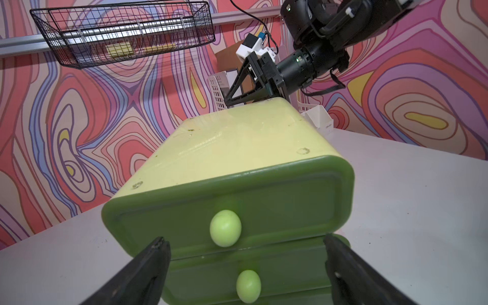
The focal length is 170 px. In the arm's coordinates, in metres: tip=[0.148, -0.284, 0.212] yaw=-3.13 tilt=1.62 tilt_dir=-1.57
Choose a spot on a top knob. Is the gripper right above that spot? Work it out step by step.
Top knob: pixel (225, 228)
Where the gripper would land: below the image
Gap right in the image ≈ -0.016 m
Gap up in the image ≈ 0.022 m
Image right, in the arm's axes = (cos(yaw), sin(yaw)) = (cos(-3.13), sin(-3.13)) = (-1.000, -0.012)
Image up, in the arm's axes = (-sin(yaw), cos(yaw)) = (0.012, -1.000)
Move = gap right × image right + gap up × image up = -0.016 × (-1.000, -0.012) + 0.022 × (0.012, -1.000) = (0.016, -0.022) m
Goal = tip + move = (0.148, -0.284) + (0.016, -0.022) = (0.164, -0.306) m
Length of the move = √(0.016² + (-0.022)²) = 0.027 m
Lined up (within 0.02 m)? 0.027 ≥ 0.02, so no
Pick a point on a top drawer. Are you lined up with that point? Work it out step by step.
Top drawer: pixel (290, 206)
Where the gripper would land: below the image
Gap right in the image ≈ 0.033 m
Gap up in the image ≈ 0.034 m
Image right, in the arm's axes = (cos(yaw), sin(yaw)) = (cos(-3.13), sin(-3.13)) = (-1.000, -0.012)
Image up, in the arm's axes = (-sin(yaw), cos(yaw)) = (0.012, -1.000)
Move = gap right × image right + gap up × image up = 0.033 × (-1.000, -0.012) + 0.034 × (0.012, -1.000) = (-0.033, -0.034) m
Goal = tip + move = (0.148, -0.284) + (-0.033, -0.034) = (0.115, -0.318) m
Length of the move = √((-0.033)² + (-0.034)²) = 0.047 m
Lined up (within 0.02 m)? 0.047 ≥ 0.02, so no
